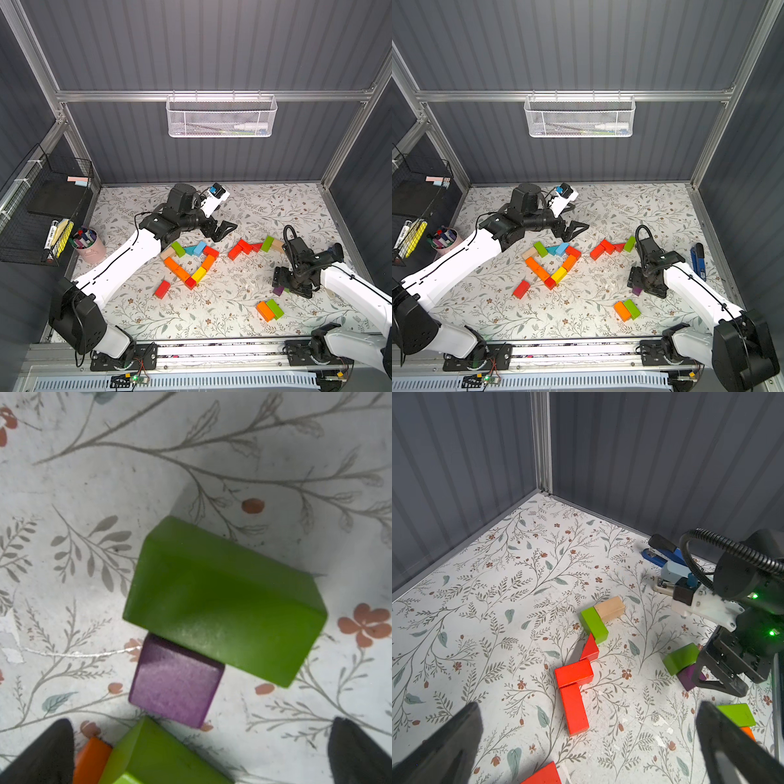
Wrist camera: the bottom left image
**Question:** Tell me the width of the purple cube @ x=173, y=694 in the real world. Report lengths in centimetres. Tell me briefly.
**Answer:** Roughly 2.9 cm.

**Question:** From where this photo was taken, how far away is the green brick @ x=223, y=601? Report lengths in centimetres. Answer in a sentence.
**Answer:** The camera is 9.7 cm from the green brick @ x=223, y=601.

